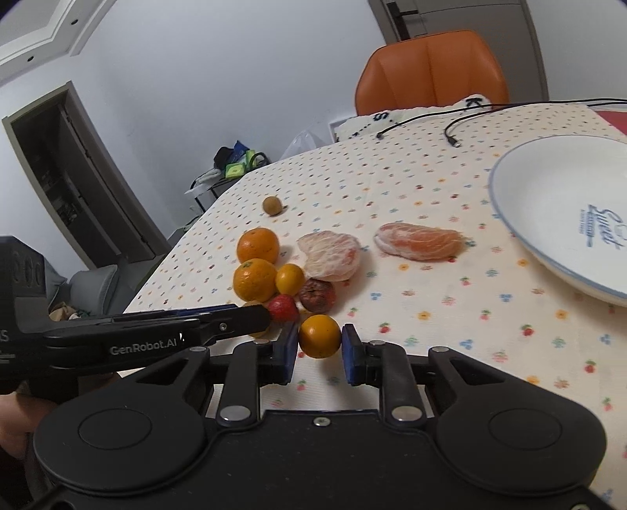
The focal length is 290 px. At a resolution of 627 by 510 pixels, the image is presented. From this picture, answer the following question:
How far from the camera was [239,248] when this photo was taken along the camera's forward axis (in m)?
0.274

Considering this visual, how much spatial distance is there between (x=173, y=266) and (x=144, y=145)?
242.3cm

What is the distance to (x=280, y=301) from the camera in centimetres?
20.4

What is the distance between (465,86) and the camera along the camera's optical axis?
0.635m

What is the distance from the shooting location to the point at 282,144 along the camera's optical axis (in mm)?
1853

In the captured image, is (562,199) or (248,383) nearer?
(248,383)

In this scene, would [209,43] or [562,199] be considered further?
[209,43]

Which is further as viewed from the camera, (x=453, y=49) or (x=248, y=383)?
(x=453, y=49)

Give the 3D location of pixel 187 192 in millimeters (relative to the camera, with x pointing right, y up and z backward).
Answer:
(-995, 489, -1971)

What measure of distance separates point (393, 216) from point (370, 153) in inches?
7.68

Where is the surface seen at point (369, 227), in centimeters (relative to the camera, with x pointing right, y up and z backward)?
(4.4, 2.9, -27.0)

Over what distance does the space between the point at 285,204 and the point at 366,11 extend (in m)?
1.500

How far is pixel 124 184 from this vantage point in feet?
7.197

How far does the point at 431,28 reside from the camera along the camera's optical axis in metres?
1.111

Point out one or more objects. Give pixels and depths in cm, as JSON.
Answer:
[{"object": "white bowl", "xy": [520, 219], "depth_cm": 17.1}, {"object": "table", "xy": [430, 313], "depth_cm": 17.2}, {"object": "small orange fruit", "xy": [319, 336], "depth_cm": 12.8}]

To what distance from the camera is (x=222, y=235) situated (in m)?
0.397

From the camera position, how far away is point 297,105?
1643mm

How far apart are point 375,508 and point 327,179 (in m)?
0.402
